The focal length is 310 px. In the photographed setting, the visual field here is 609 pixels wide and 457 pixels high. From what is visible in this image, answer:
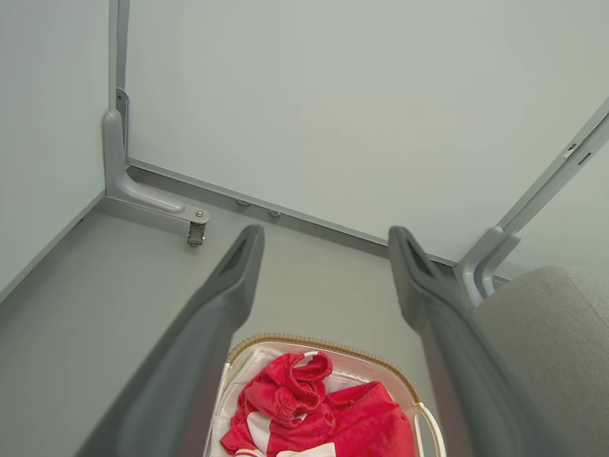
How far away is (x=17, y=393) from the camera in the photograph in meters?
0.43

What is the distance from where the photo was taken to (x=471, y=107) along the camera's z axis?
63.3 centimetres

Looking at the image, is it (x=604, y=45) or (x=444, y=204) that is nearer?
(x=604, y=45)

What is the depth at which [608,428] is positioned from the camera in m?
0.39

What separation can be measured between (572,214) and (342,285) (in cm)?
66.0

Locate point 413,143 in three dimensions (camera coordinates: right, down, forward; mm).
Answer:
(252, -198, 689)

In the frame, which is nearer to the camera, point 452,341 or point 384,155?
point 452,341

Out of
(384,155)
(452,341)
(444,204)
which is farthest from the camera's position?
(444,204)

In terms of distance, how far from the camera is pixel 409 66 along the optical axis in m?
0.59

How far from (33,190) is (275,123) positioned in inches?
17.38

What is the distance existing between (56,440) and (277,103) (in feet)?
2.17

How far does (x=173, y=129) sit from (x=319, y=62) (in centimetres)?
35.9

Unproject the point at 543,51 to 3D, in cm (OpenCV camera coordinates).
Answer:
(46.9, -34.7, 55.2)

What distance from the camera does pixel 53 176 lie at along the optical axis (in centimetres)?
47.3

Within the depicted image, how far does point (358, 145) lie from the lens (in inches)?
27.58

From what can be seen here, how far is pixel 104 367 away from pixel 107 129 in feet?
1.33

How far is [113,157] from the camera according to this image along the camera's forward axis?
60.4cm

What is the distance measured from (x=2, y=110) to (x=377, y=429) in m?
0.60

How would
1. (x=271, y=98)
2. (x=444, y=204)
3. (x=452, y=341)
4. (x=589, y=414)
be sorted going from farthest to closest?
(x=444, y=204)
(x=271, y=98)
(x=589, y=414)
(x=452, y=341)

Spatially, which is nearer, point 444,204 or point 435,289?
point 435,289

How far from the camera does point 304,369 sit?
45.7 cm

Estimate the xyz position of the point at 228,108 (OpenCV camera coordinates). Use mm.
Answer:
(-163, -262, 663)

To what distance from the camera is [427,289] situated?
7.9cm
